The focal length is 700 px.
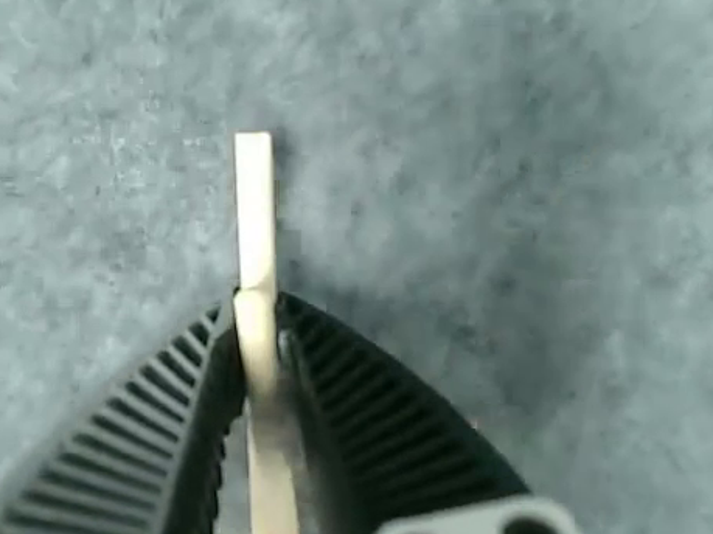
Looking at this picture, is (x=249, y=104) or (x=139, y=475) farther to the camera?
(x=249, y=104)

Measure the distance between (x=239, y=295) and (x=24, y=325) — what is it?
3.9 cm

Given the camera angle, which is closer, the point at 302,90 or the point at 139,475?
the point at 139,475

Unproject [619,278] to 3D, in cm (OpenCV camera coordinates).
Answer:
(5.2, 0.2, 14.2)

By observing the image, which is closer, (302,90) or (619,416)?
(302,90)

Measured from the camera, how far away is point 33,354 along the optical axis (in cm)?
12.4

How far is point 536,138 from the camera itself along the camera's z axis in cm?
13.0

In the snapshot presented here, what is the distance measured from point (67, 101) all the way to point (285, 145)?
0.121 ft

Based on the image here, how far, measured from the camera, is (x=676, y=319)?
0.481 feet

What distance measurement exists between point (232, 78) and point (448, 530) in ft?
0.258

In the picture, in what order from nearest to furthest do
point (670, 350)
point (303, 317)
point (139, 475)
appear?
point (139, 475), point (303, 317), point (670, 350)

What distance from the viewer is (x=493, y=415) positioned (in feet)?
0.473

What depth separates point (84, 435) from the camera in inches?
3.63

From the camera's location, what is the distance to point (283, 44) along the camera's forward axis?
11.7cm

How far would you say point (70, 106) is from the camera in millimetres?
114

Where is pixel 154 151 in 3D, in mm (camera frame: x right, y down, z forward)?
(-35, -20, 118)

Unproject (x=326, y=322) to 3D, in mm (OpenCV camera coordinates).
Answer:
(-5, 9, 117)

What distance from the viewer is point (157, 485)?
0.086m

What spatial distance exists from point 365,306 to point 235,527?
0.165ft

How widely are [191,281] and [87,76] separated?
39 millimetres

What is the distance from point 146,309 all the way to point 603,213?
0.088 meters

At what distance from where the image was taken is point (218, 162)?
120mm

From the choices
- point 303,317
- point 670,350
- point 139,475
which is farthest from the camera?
point 670,350
